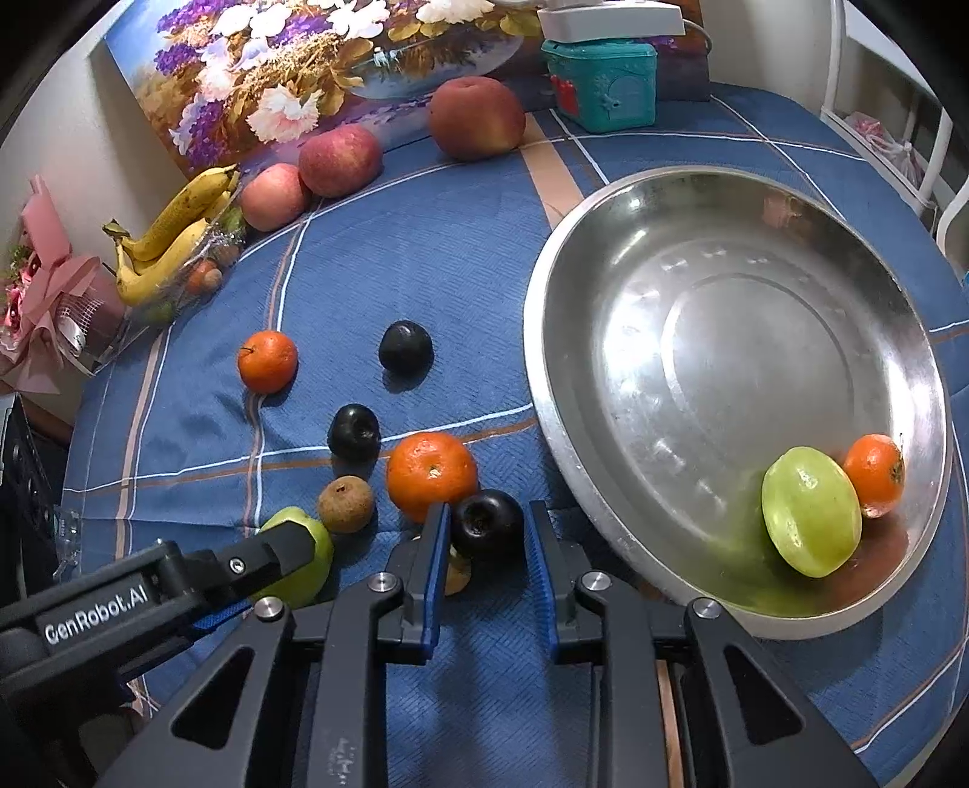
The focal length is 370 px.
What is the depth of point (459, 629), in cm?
13.5
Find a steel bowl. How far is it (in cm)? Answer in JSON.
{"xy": [711, 323], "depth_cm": 15.6}
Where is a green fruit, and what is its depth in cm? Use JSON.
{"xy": [297, 589], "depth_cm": 13.2}
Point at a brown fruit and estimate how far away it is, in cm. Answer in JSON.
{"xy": [344, 504], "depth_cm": 14.8}
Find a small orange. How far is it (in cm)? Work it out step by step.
Position in the image: (429, 466)
Edge pixels: (389, 496), (466, 448)
Apparent span = sqrt((466 - 389)**2 + (496 - 448)**2) = 91 px
Real span ~ 3.6 cm
Depth = focal length * real span / apparent span = 370 * 3.6 / 91 = 14.6 cm
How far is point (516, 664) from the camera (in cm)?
12.4
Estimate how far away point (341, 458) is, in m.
0.18
